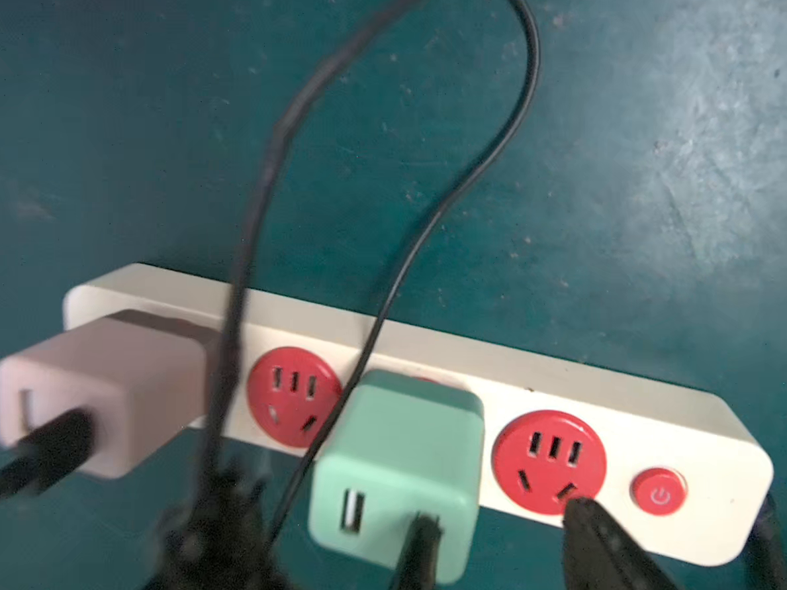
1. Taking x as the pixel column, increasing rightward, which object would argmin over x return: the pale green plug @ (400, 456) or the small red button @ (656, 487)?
the pale green plug
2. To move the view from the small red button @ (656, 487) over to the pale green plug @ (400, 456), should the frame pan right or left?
left
